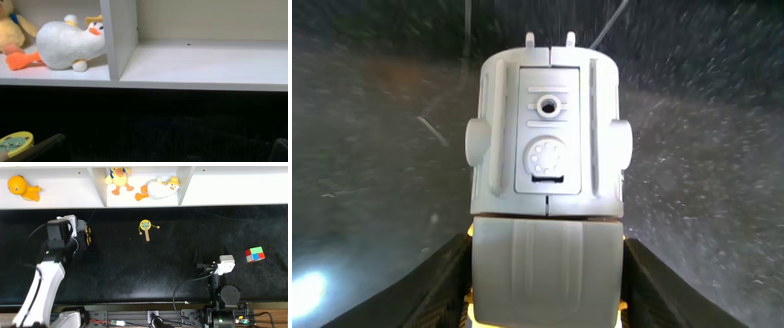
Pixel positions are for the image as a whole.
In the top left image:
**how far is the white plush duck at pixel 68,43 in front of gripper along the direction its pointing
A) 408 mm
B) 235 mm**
B

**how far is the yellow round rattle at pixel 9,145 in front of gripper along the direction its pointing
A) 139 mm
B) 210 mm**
A

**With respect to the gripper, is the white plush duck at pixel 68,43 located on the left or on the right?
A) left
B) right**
A

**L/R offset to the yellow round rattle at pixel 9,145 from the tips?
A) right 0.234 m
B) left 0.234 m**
B

